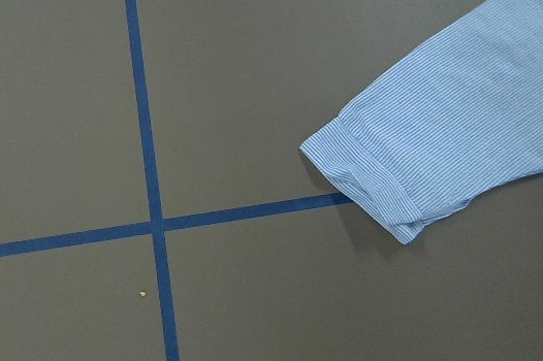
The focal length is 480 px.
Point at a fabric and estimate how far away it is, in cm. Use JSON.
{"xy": [449, 126], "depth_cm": 41.5}
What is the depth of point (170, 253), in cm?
38.6
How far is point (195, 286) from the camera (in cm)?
38.0
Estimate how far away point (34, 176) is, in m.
0.398
